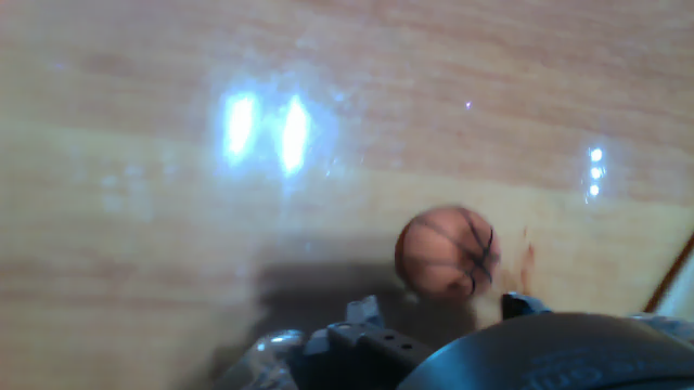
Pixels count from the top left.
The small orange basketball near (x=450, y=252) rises 0.058 m from the table.
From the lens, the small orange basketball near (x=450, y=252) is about 0.284 m away.
